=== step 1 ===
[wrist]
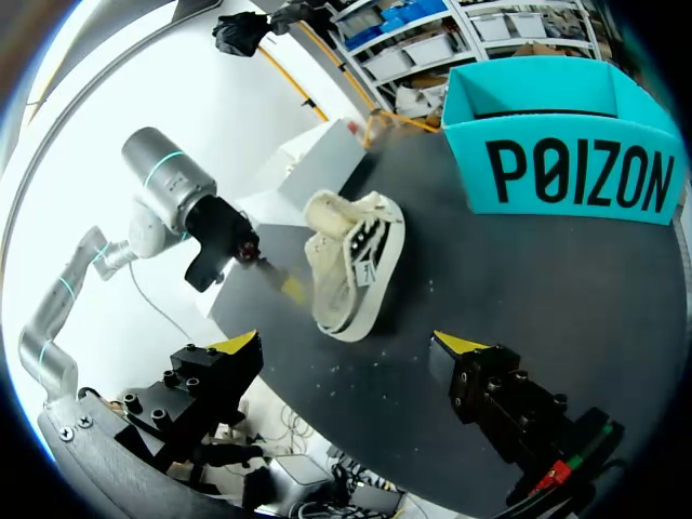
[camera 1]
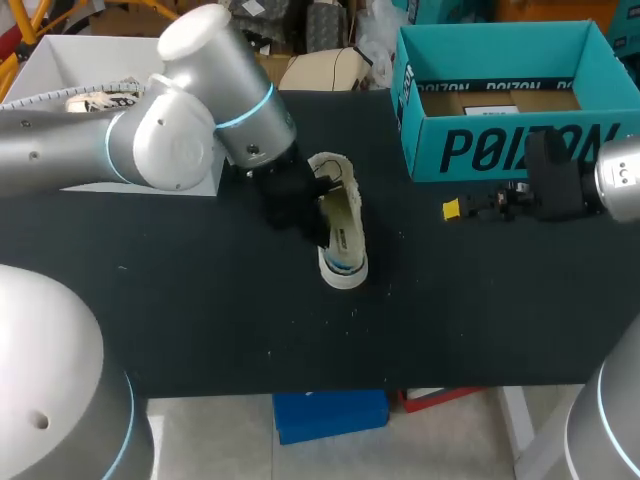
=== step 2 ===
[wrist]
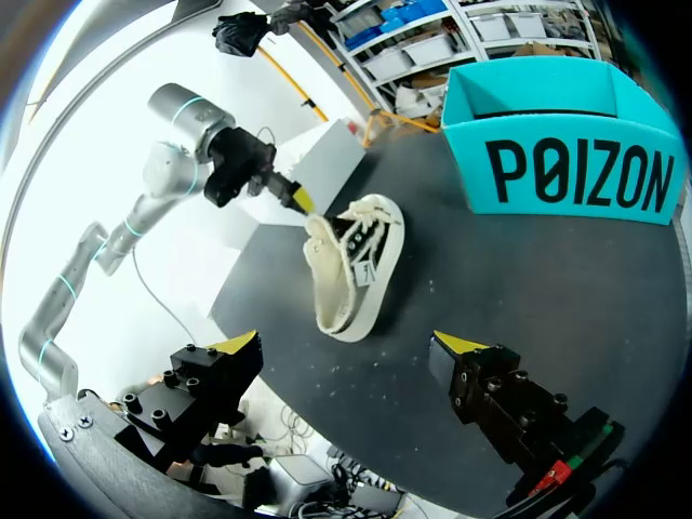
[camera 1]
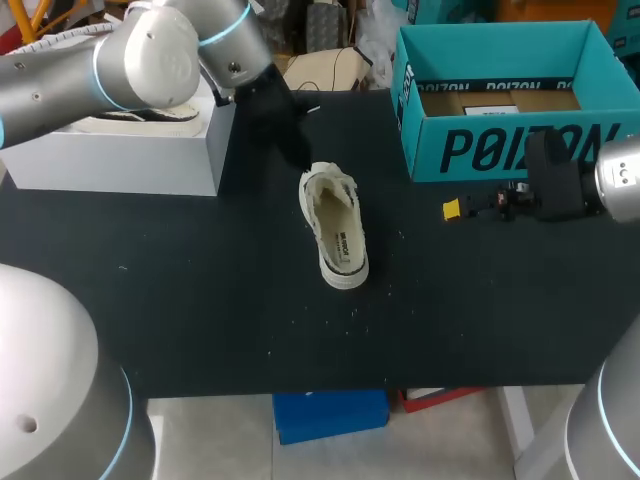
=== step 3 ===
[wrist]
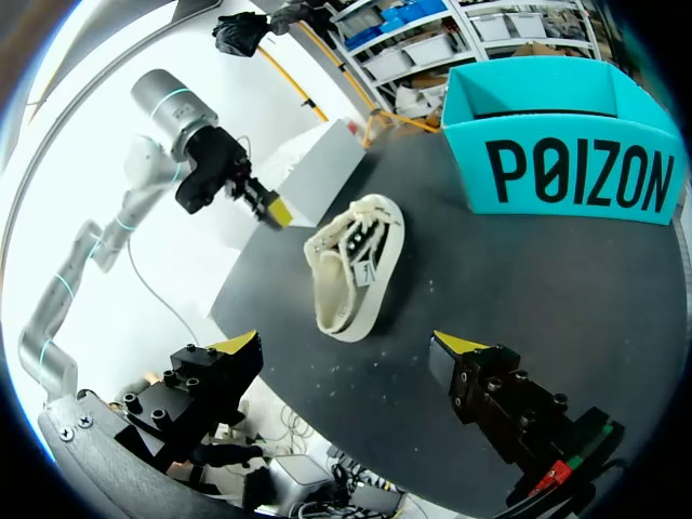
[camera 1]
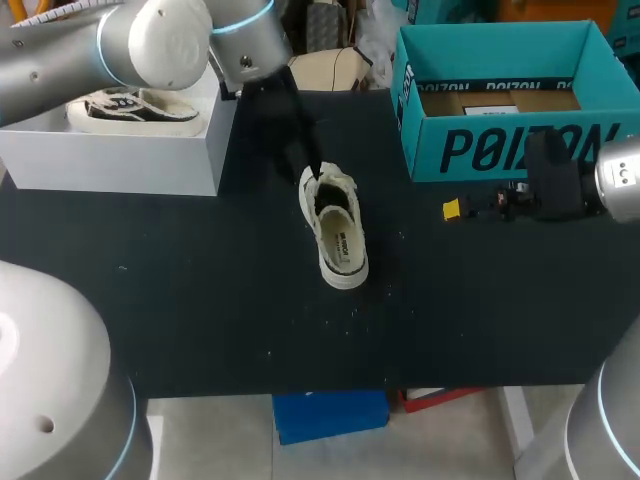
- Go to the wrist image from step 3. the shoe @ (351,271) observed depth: 304 millimetres
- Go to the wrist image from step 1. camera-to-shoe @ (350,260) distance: 298 millimetres
